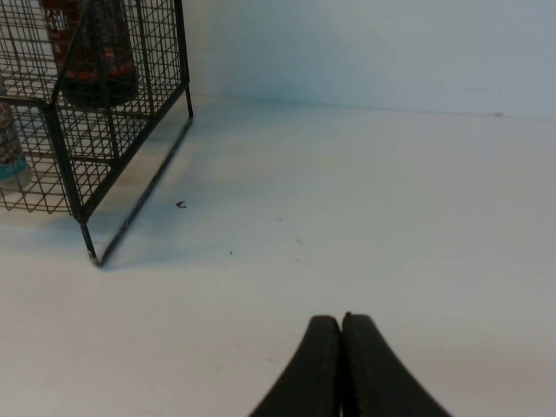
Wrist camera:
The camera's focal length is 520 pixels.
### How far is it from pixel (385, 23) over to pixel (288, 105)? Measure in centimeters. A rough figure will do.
13cm

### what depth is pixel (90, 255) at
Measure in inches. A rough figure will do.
15in

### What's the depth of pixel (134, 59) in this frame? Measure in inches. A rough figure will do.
20in

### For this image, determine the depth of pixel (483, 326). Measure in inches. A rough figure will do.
13in

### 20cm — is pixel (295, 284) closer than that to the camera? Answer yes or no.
no

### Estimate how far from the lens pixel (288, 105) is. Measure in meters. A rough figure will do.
0.59m

